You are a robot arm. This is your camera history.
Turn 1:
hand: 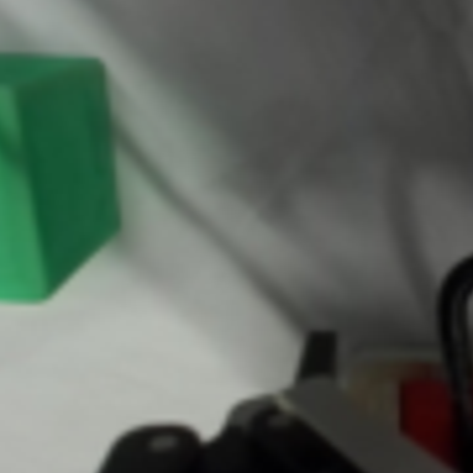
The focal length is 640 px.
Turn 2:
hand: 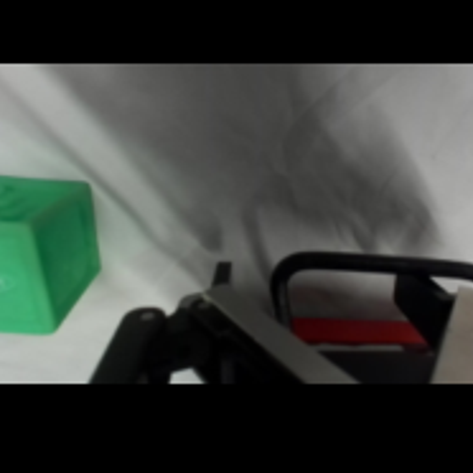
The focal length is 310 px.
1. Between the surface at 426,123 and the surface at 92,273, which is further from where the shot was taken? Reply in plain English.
My answer is the surface at 92,273.
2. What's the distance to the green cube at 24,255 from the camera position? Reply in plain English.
Maybe 5 inches.
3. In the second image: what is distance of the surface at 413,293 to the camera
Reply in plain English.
Somewhere near 5 inches.
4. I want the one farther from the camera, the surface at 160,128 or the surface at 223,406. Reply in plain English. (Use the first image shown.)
I'd go with the surface at 223,406.
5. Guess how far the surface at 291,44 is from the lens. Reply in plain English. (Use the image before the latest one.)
7 inches, roughly.
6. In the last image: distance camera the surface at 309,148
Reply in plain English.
It's 6 inches away.
